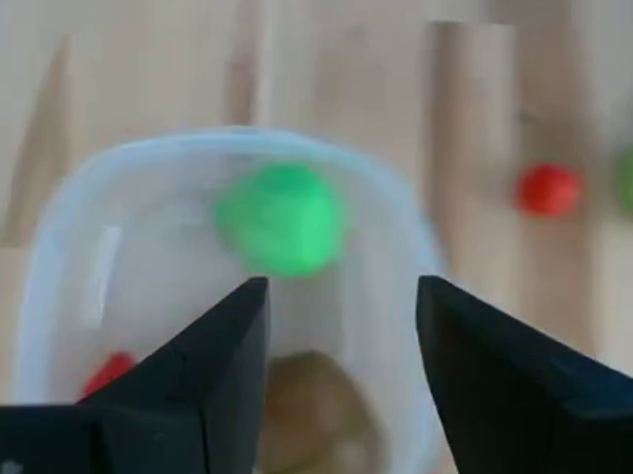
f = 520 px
Q1. What's the red tomato near (x=551, y=185)'s width in inches? Leave out the unit.
A1. 1.2

Q2. From this vantage point, how far off is the red tomato near (x=551, y=185) in inches? Leave out the unit.
A2. 9.6

